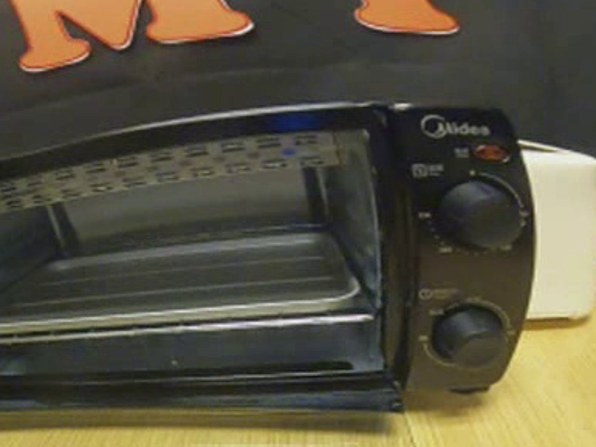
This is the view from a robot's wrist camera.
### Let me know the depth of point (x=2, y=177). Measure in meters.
About 0.176 meters.

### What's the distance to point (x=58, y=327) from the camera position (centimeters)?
About 21.1 centimeters.

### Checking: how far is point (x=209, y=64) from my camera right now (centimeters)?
About 70.7 centimeters.

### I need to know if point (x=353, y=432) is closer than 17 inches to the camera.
Yes.

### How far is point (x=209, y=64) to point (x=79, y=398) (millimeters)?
About 654 millimeters.

